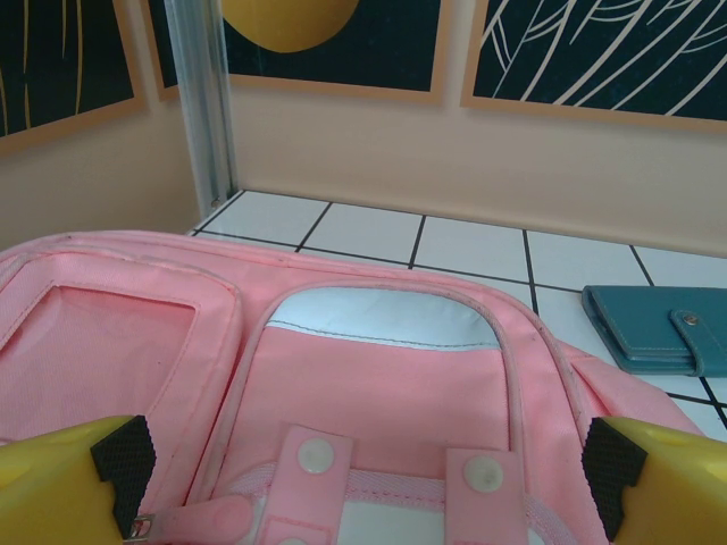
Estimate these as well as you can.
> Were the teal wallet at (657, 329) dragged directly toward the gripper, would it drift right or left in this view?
left
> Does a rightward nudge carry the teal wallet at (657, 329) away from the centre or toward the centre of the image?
away from the centre
